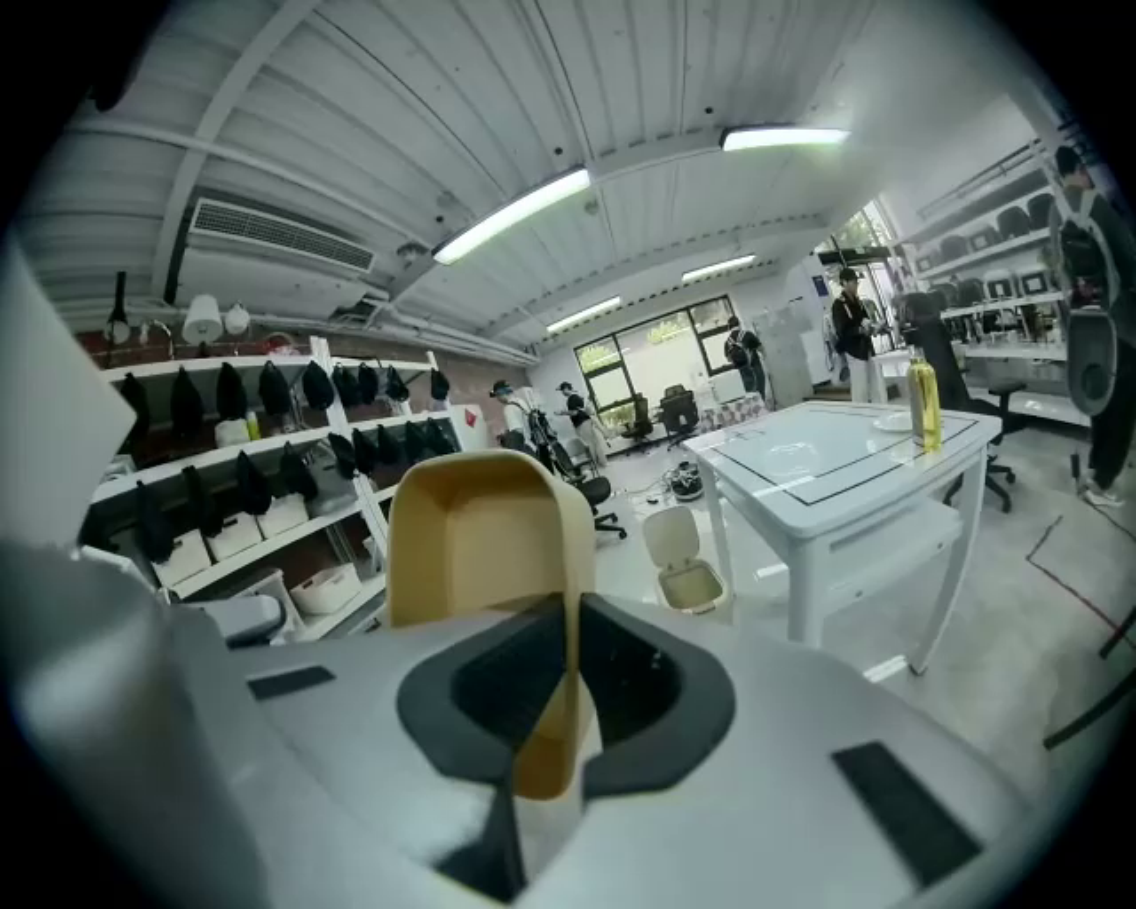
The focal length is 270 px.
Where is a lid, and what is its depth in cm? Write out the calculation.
Pixel: (668, 531)
Opposite edges: (646, 545), (697, 528)
Apparent size = sqrt((697 - 646)^2 + (545 - 528)^2) = 54 px
Actual size ≈ 19.4 cm
Distance from the camera = focal length * actual size / apparent size = 270 * 19.4 / 54 = 97.0 cm
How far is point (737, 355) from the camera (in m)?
3.933
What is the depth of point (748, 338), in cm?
383.8
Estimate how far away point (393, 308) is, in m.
2.036
